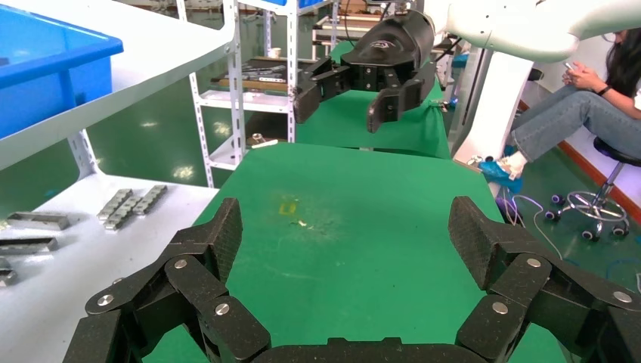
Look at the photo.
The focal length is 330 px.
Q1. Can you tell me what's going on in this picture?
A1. A robot's wrist camera looks over a green surface in a workshop, with another black gripper on a white arm ahead, shelves on the left and someone sitting on a stool at the right.

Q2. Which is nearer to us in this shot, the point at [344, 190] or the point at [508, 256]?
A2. The point at [508, 256] is closer.

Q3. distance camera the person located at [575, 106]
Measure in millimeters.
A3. Somewhere near 1594 mm.

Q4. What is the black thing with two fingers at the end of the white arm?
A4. It is a robot gripper.

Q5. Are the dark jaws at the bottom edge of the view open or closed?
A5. They are open, spread wide apart.

